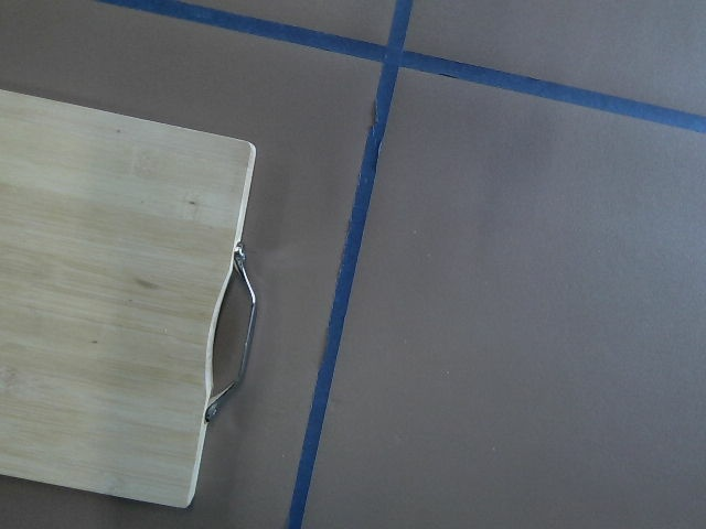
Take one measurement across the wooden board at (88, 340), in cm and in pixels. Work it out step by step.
Actual size ≈ 24.2 cm
Endpoints: (62, 484), (129, 117)
Size in pixels = √((129 − 62)² + (484 − 117)²) = 373 px
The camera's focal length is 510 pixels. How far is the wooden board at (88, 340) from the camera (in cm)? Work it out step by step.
Depth = focal length × actual size / size in pixels = 510 × 24.2 / 373 = 33.1 cm
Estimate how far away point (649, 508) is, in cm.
35.5
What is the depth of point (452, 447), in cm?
34.8
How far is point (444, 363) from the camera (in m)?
0.342
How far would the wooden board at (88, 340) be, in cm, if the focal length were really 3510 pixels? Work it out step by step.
Depth = focal length × actual size / size in pixels = 3510 × 24.2 / 373 = 227.7 cm
